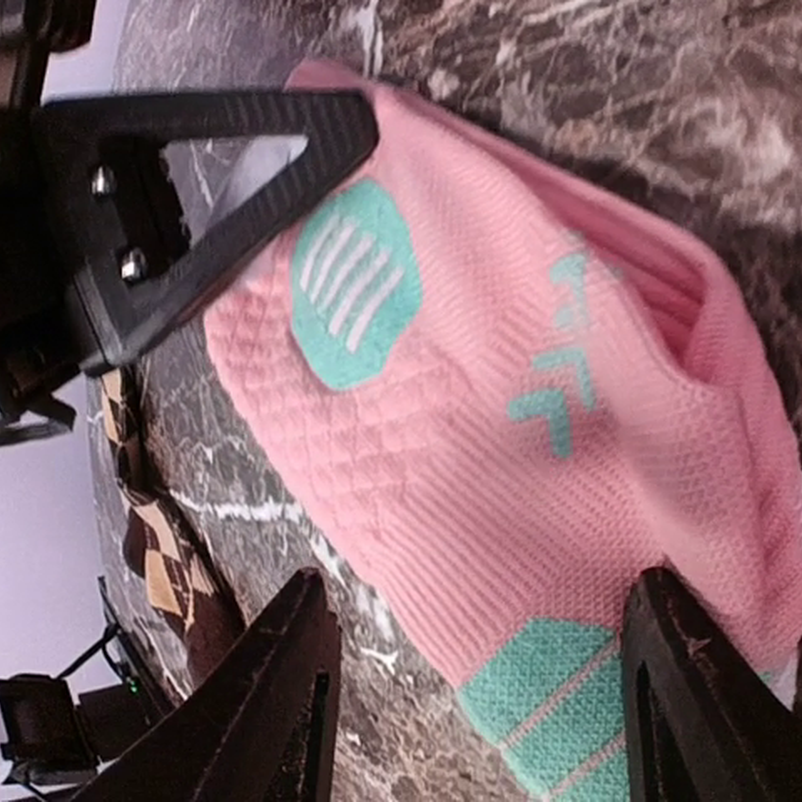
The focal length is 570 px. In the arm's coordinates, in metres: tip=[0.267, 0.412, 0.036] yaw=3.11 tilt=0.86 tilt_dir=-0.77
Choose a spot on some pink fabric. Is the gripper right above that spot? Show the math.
Pink fabric: at (446, 500)
Going straight down, the gripper lands at: (551, 575)
Offset right in the picture ≈ -0.022 m
Offset up in the picture ≈ 0.009 m
Picture right, in the arm's axes = (cos(yaw), sin(yaw)) = (cos(3.11), sin(3.11)) = (-1.000, 0.032)
Picture up, in the arm's axes = (-sin(yaw), cos(yaw)) = (-0.032, -1.000)
Move = offset right × picture right + offset up × picture up = -0.022 × (-1.000, 0.032) + 0.009 × (-0.032, -1.000) = (0.022, -0.010) m
Target = tip + move = (0.267, 0.412) + (0.022, -0.010) = (0.289, 0.402) m
Distance to move = √(0.022² + (-0.010)²) = 0.024 m
Lined up (within 0.02 m)? 0.024 ≥ 0.02, so no
